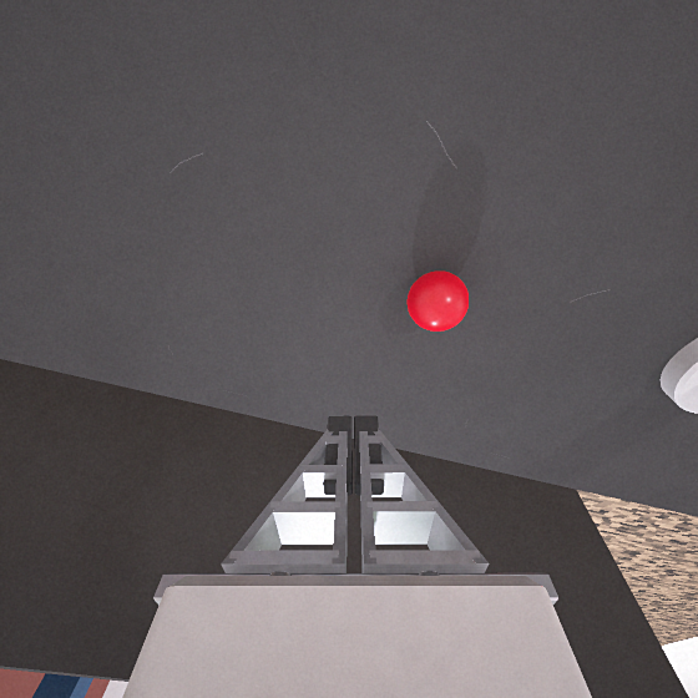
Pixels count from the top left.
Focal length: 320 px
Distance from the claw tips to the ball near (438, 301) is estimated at 112 mm.
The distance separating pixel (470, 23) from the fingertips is 204 mm.
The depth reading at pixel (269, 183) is 211 mm.
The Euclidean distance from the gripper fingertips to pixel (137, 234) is 215 mm.
